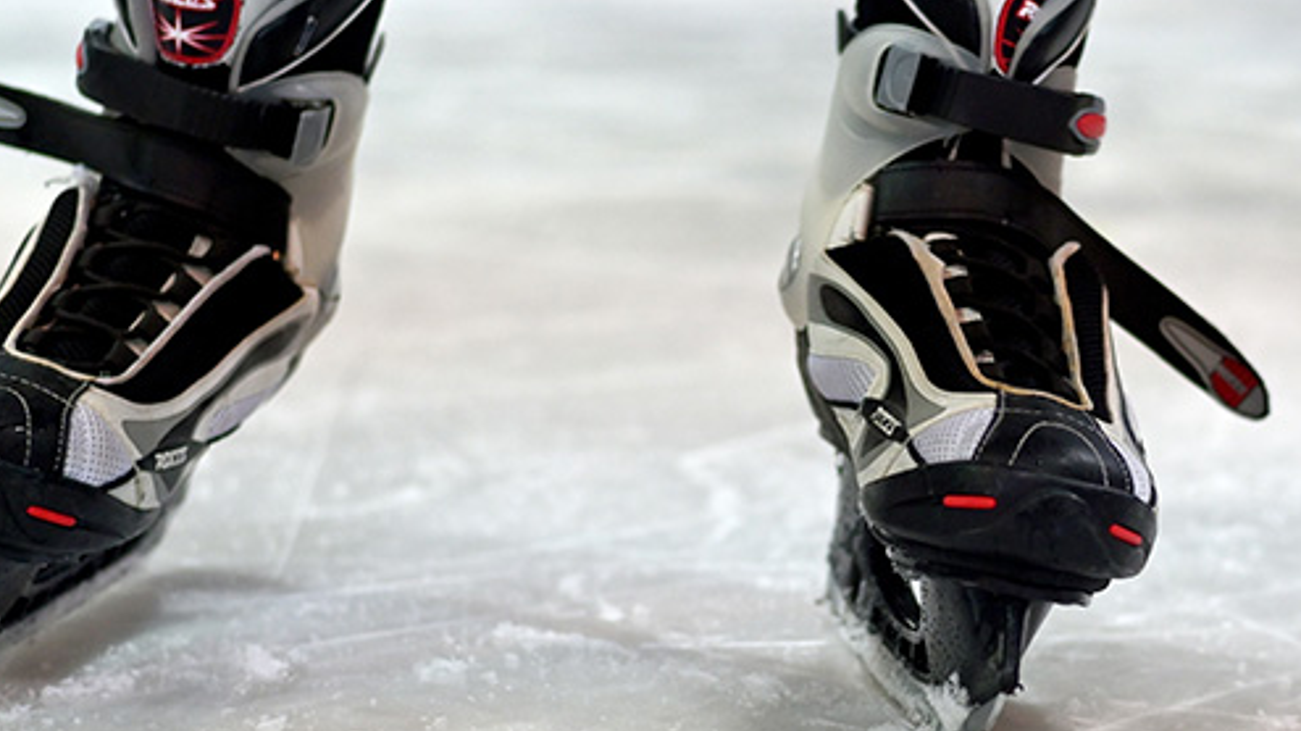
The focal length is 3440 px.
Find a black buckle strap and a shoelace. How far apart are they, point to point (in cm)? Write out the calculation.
Black buckle strap: pixel (1113, 266), depth ≈ 126.6 cm
Shoelace: pixel (122, 285), depth ≈ 124.4 cm
Offset in the image plane ≈ 36.0 cm
Depth offset = 126.6 - 124.4 = 2.2 cm
Total distance = sqrt(offset in the image plane^2 + depth offset^2) = sqrt(36.0^2 + 2.2^2) = 36.1 cm
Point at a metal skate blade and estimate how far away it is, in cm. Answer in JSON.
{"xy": [14, 635], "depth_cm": 124.3}
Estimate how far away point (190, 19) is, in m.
1.260
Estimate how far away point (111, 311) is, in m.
1.242
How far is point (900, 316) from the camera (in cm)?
121.9
